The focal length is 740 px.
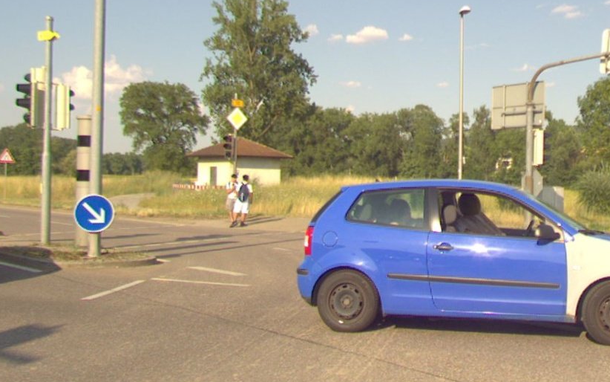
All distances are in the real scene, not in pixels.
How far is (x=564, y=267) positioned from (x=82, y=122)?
33.1 ft

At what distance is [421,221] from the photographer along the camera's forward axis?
7.56 m

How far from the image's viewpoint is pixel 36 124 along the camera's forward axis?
15.3 m

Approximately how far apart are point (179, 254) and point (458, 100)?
45.5 feet

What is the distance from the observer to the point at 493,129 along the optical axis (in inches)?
1015

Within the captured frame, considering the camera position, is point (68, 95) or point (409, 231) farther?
point (68, 95)

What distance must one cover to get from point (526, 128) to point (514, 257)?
18564mm

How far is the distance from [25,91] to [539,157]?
51.1 feet

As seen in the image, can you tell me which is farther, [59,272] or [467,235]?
[59,272]

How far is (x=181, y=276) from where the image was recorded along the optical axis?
11636mm

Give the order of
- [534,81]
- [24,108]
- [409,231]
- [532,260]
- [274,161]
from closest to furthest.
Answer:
[532,260], [409,231], [24,108], [534,81], [274,161]

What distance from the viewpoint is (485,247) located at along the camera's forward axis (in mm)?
6425

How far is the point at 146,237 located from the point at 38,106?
663 cm

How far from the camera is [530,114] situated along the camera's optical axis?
23819mm

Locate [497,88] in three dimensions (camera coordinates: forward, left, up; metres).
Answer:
(25.76, -6.92, 3.56)

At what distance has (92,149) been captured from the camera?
14.1 m

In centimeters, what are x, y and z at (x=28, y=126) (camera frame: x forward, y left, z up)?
(1497, 500, 118)

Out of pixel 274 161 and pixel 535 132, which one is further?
pixel 274 161

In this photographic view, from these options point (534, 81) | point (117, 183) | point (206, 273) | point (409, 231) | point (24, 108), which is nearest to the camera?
point (409, 231)

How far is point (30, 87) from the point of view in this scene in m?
14.9

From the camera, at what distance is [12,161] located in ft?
150

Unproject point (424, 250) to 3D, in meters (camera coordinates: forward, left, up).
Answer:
(6.60, -1.09, -0.53)

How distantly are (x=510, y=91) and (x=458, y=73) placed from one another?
2131 mm
